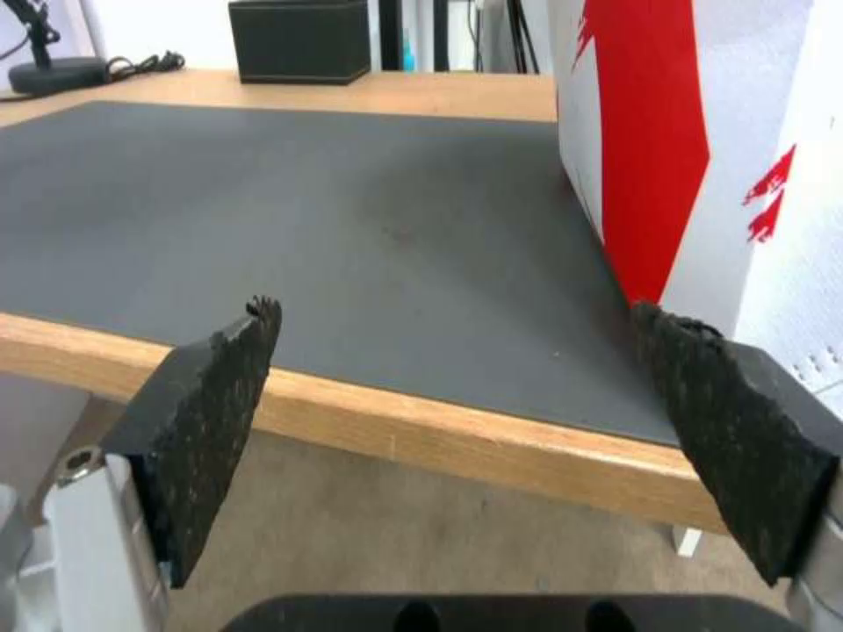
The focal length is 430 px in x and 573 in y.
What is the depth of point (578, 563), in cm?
95.6
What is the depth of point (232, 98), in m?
0.658
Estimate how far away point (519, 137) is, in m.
0.472
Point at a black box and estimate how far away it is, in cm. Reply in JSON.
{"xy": [288, 40], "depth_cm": 69.1}
